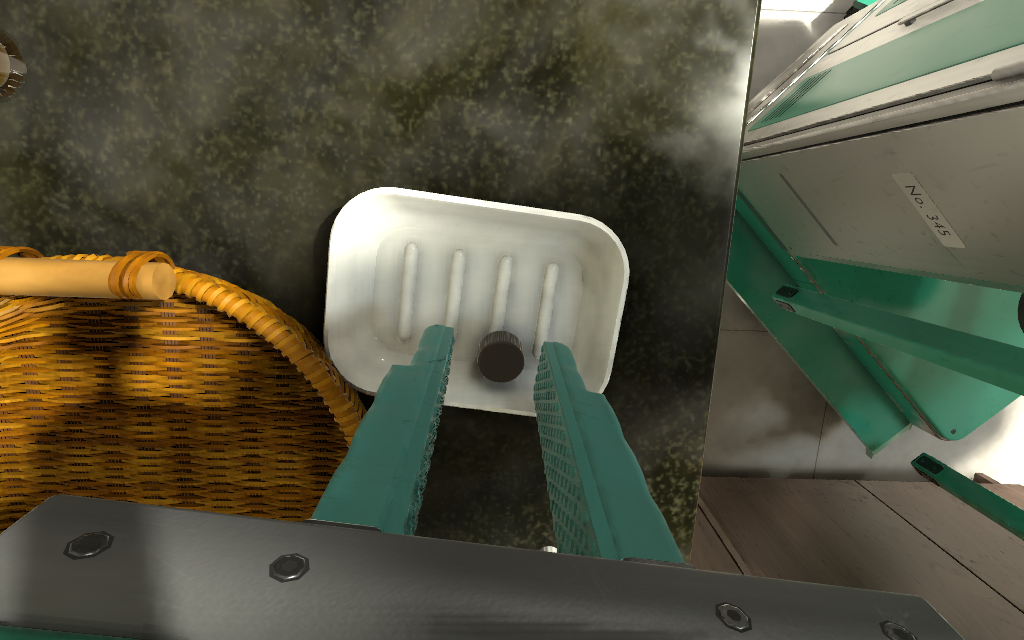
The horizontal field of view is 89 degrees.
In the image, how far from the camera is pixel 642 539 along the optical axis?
0.098 m

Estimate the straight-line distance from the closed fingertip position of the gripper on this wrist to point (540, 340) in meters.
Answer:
0.035

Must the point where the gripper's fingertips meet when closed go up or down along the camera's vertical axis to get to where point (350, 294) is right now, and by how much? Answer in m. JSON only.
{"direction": "up", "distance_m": 0.028}

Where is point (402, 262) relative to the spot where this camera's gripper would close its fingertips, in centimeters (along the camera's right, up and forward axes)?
(-4.2, 4.2, 2.3)

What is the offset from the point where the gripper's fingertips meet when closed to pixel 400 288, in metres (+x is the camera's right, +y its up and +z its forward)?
(-0.043, 0.031, 0.023)

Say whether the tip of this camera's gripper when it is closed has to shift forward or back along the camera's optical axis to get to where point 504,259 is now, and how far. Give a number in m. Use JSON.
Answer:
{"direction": "forward", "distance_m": 0.020}

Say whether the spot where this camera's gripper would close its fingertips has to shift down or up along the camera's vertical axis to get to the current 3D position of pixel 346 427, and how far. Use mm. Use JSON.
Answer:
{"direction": "down", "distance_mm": 26}

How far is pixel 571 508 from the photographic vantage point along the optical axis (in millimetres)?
117

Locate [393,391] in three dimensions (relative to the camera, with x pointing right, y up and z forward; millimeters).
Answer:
(-32, -19, 140)

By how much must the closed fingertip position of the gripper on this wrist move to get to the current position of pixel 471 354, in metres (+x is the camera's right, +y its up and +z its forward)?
(-0.012, 0.001, 0.033)

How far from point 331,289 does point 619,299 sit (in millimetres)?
120

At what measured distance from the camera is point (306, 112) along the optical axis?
0.727ft

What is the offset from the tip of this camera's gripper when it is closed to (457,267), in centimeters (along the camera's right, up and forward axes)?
(-1.7, 4.0, 2.0)

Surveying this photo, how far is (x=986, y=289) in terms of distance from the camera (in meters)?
0.840

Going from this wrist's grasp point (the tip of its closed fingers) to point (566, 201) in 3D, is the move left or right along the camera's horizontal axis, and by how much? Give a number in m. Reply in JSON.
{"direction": "right", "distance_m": 0.031}

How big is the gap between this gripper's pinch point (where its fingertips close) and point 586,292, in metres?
0.056

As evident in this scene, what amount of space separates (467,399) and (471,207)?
0.082 meters

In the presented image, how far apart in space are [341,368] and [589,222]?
4.78 inches

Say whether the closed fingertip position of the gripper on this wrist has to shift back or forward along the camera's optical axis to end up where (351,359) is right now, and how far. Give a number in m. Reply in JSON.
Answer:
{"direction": "forward", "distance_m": 0.021}

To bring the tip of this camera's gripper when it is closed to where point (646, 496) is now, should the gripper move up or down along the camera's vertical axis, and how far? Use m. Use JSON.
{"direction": "down", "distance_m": 0.022}
